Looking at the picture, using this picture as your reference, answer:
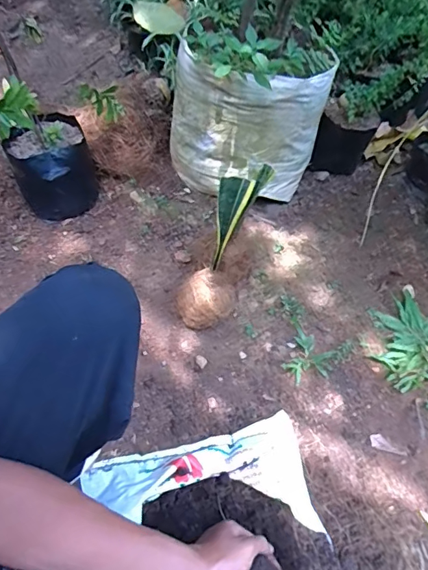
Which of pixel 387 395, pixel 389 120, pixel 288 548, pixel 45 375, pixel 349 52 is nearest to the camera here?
pixel 45 375

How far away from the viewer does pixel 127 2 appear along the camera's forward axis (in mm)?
1179

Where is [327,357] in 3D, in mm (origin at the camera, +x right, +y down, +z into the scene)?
(201, 133, 829)

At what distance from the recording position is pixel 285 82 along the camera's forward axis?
0.80 metres

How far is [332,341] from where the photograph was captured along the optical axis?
0.87 m

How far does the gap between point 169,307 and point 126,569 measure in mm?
513

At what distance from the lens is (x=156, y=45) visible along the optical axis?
1.07 metres

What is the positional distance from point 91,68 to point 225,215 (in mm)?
741

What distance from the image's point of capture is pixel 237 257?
0.82m

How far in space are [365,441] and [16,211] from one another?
2.647 feet

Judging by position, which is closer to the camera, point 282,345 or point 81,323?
point 81,323

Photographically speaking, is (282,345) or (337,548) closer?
(337,548)

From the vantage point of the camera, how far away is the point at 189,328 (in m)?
0.83

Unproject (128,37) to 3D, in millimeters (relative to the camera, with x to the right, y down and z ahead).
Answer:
(-233, -660, 1206)

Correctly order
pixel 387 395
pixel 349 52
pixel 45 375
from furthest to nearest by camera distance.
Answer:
pixel 349 52
pixel 387 395
pixel 45 375

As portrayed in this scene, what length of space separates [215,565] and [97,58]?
4.015 ft

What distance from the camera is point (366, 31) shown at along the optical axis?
103.1 centimetres

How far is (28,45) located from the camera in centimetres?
122.0

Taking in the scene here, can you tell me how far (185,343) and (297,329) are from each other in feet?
0.70

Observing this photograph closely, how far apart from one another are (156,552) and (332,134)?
880 millimetres

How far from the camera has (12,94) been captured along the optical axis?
1.801 ft

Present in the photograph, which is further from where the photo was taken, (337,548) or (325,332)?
(325,332)

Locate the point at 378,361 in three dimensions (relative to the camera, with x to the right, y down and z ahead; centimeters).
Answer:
(29.6, 14.2, 84.3)
